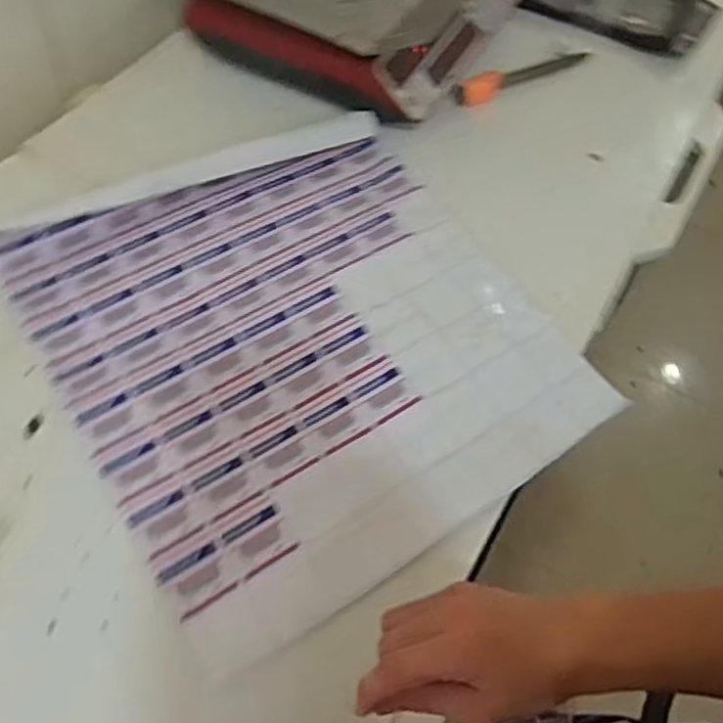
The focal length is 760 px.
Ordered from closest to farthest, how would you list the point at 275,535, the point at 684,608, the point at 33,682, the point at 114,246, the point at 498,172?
1. the point at 684,608
2. the point at 33,682
3. the point at 275,535
4. the point at 114,246
5. the point at 498,172

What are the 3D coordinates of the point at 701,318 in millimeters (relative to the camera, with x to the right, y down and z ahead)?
(850, -112, 1871)

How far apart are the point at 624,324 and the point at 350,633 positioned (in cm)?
151.1

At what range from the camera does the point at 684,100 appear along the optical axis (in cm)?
95.9

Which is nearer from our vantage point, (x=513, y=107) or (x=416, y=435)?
(x=416, y=435)

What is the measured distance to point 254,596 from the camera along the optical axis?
0.604m

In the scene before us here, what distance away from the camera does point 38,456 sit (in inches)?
25.71

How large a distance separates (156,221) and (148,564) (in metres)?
0.358

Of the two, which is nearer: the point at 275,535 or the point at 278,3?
the point at 275,535

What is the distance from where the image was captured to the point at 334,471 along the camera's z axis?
653 mm

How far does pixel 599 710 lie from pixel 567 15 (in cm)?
85.9

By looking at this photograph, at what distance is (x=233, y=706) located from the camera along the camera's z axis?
0.570 meters

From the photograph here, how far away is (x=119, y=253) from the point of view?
76.5cm

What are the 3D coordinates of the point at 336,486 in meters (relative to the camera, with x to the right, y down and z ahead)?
(-0.021, 0.103, 0.647)

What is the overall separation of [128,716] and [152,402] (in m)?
0.250

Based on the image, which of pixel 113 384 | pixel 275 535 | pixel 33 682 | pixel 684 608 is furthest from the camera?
pixel 113 384

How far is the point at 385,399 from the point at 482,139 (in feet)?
1.261

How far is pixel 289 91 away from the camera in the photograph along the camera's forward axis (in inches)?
35.68

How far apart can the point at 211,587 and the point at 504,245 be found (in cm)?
45.5

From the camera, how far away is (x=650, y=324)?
1.989 metres

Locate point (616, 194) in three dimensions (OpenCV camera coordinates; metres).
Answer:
(0.300, -0.198, 0.873)

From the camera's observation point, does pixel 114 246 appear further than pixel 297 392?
Yes

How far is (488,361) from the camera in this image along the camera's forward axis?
73.2 cm
